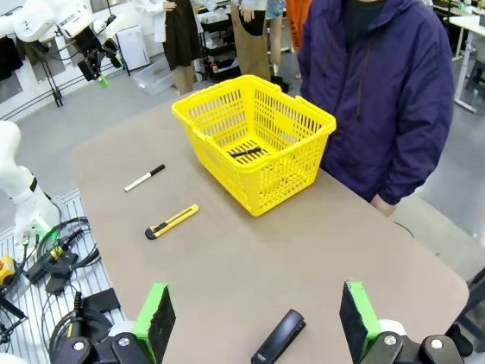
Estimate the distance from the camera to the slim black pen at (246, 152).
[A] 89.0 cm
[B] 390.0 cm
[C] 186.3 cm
A
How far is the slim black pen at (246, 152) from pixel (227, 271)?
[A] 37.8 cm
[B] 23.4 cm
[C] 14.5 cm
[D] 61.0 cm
A
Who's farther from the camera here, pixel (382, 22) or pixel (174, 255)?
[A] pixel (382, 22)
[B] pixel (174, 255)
B
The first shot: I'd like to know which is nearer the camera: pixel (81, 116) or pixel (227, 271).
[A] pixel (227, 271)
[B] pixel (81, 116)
A
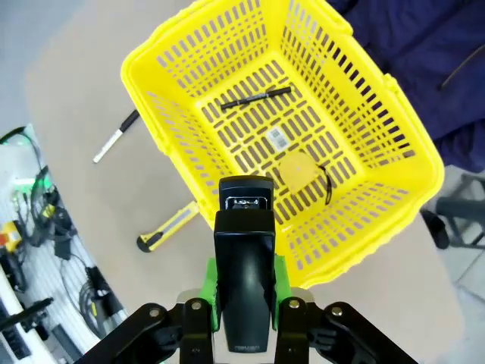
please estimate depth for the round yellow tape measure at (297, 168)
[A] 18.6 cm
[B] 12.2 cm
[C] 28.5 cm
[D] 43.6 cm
D
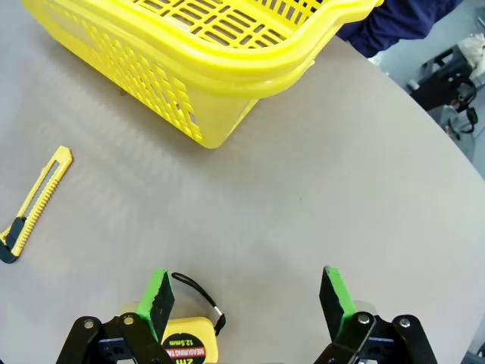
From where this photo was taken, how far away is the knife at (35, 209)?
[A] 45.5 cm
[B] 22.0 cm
B
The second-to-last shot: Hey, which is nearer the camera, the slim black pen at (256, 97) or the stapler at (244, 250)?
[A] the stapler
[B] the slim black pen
A
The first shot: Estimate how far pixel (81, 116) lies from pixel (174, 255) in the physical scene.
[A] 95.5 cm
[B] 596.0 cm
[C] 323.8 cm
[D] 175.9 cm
C
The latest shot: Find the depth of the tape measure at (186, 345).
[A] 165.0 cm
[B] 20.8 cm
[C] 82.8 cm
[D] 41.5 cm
B
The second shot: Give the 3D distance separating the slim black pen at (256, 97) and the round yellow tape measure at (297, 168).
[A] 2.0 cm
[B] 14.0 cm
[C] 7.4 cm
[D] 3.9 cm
B
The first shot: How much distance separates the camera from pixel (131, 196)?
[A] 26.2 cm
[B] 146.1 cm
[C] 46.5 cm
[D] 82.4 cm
D
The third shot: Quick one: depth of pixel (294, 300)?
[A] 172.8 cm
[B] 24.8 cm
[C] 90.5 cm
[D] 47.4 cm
B
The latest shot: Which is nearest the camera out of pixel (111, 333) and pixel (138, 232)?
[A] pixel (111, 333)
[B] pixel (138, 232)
A
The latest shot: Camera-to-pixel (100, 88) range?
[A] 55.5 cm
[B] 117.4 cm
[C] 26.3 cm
C
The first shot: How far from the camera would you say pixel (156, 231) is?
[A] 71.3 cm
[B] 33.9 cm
A
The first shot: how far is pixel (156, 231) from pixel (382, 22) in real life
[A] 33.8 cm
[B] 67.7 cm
B
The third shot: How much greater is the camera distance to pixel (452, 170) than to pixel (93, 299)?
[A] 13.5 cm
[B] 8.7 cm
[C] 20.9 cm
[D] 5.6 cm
B
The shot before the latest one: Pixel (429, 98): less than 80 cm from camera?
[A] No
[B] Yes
B
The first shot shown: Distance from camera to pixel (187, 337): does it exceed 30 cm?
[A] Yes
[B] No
A
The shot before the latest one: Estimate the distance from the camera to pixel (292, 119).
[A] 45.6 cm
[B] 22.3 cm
A
